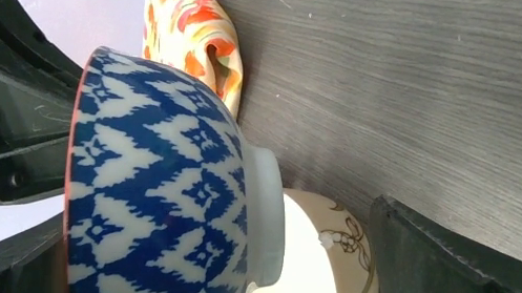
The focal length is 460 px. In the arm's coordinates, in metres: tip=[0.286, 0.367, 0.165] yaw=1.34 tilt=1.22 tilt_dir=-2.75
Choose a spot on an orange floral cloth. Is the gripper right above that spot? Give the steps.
Orange floral cloth: pixel (188, 27)
Where the gripper would land: (494, 184)
Gap right in the image ~ -0.254 m
Gap up in the image ~ 0.128 m
Image right, in the arm's axes = (cos(yaw), sin(yaw)) = (cos(1.34), sin(1.34)) = (0.229, 0.973)
Image up, in the arm's axes = (-sin(yaw), cos(yaw)) = (-0.973, 0.229)
Move = gap right * image right + gap up * image up = -0.254 * (0.229, 0.973) + 0.128 * (-0.973, 0.229) = (-0.183, -0.218) m
New position = tip + move = (0.286, 0.367) + (-0.183, -0.218) = (0.103, 0.149) m
Length of the move = sqrt((-0.183)**2 + (-0.218)**2) = 0.285 m
Lined up (within 0.02 m)? 0.285 >= 0.02, so no
